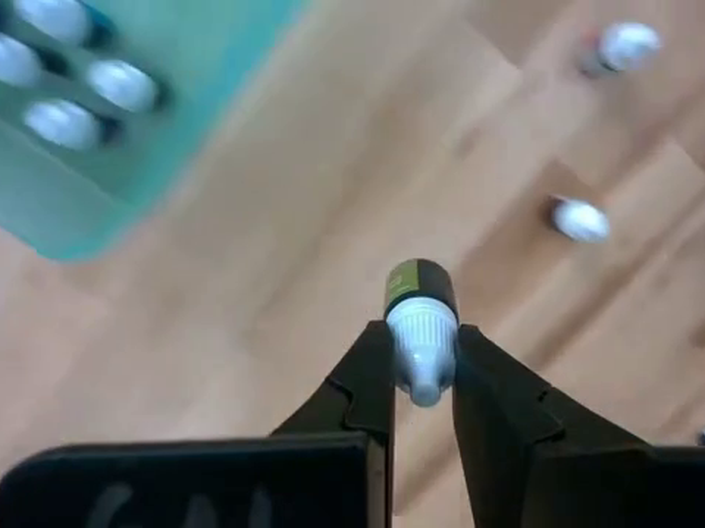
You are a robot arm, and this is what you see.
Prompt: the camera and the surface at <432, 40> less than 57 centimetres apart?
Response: Yes

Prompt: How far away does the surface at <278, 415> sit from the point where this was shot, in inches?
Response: 11 inches

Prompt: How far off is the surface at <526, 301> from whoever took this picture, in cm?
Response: 27 centimetres

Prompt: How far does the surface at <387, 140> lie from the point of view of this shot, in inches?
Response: 10 inches

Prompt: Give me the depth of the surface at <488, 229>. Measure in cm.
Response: 26 centimetres

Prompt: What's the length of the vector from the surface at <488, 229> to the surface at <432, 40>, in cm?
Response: 10 centimetres

